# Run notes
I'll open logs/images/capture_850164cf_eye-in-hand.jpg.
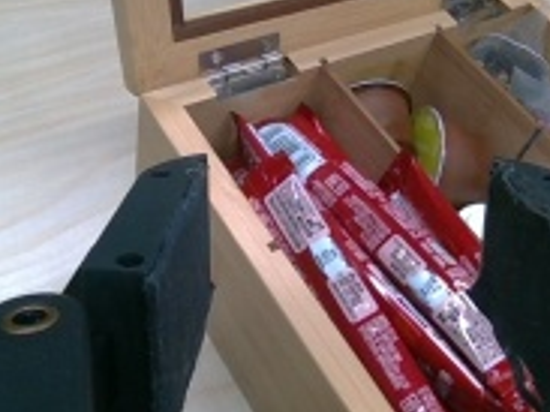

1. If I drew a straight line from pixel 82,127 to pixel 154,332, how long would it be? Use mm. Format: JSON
{"answer_mm": 267}
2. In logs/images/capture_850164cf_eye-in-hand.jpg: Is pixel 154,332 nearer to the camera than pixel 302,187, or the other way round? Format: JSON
{"answer": "pixel 154,332"}
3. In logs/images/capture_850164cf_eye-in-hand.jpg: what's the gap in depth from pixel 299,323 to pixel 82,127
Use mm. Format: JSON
{"answer_mm": 125}
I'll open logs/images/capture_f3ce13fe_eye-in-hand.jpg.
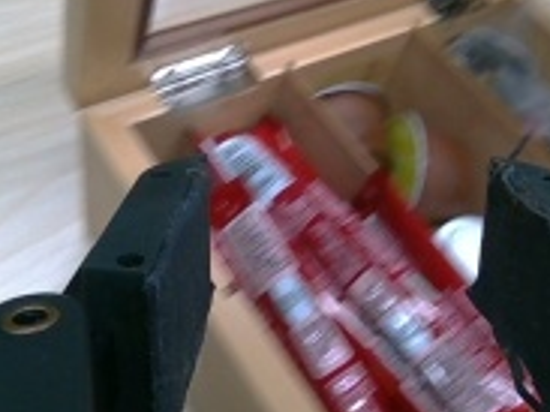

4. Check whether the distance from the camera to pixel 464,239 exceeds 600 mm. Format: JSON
{"answer": false}
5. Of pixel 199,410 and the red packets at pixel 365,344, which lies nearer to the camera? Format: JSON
{"answer": "red packets at pixel 365,344"}
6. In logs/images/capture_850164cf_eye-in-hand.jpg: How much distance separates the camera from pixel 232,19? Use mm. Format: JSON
{"answer_mm": 256}
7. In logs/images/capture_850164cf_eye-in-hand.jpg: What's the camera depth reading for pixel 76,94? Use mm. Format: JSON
{"answer_mm": 338}
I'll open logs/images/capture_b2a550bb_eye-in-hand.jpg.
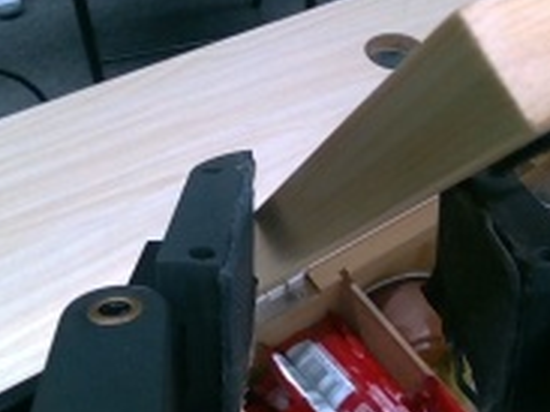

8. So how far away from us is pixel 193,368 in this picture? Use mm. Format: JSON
{"answer_mm": 79}
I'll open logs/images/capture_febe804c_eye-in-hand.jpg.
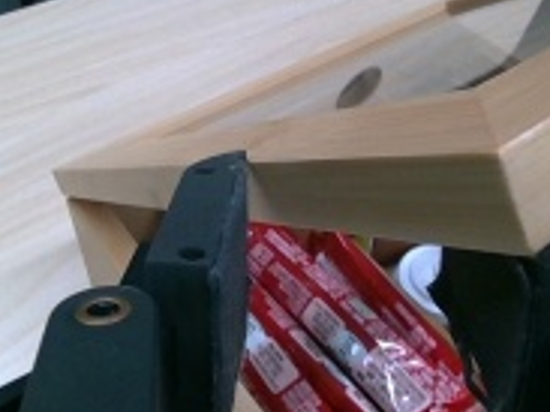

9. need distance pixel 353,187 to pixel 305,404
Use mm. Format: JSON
{"answer_mm": 139}
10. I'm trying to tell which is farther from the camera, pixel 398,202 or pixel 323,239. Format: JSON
{"answer": "pixel 323,239"}
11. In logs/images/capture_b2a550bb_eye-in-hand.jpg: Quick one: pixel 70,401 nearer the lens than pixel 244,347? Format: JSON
{"answer": true}
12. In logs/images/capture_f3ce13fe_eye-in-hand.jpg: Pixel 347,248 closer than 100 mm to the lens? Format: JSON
{"answer": false}
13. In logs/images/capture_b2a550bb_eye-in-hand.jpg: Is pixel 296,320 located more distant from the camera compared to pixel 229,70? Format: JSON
{"answer": false}
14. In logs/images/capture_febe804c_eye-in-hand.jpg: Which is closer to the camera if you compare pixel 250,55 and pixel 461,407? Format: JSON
{"answer": "pixel 461,407"}
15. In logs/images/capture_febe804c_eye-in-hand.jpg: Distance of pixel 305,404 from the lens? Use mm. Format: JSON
{"answer_mm": 212}
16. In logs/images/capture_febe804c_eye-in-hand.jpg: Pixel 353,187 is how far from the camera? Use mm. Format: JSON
{"answer_mm": 90}
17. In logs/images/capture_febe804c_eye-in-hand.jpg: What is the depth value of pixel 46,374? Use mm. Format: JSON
{"answer_mm": 60}
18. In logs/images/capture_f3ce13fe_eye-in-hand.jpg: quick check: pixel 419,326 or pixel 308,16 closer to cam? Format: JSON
{"answer": "pixel 419,326"}
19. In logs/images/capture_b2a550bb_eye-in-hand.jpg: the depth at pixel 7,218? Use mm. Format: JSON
{"answer_mm": 395}
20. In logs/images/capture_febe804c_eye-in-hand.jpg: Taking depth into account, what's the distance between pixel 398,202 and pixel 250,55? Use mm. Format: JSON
{"answer_mm": 383}
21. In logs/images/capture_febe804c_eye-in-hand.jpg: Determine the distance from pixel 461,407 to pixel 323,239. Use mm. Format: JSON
{"answer_mm": 80}
